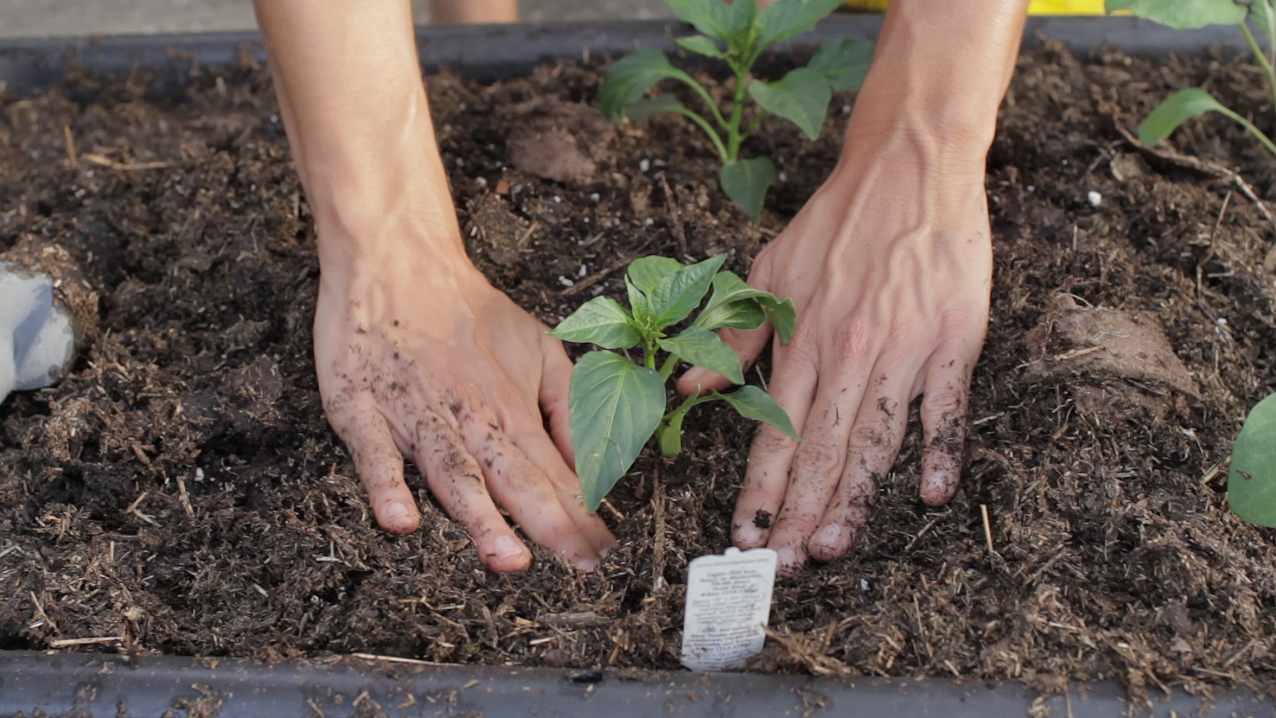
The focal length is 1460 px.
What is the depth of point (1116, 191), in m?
0.792
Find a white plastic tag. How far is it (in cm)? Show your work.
Position in the image: (728, 608)
Opposite edges: (704, 669), (751, 548)
Size in the image = √((751 − 704)² + (669 − 548)²) = 130 px
Real size ≈ 4.9 cm
Distance = focal length × real size / size in the image = 1460 × 4.9 / 130 = 55.0 cm
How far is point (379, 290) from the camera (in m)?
0.690
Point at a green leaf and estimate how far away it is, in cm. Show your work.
Position in the image: (611, 418)
Opposite edges: (593, 510), (623, 357)
Size in the image = √((623 − 593)² + (510 − 357)²) = 156 px
Real size ≈ 6.1 cm
Distance = focal length × real size / size in the image = 1460 × 6.1 / 156 = 57.1 cm
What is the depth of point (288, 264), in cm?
76.9
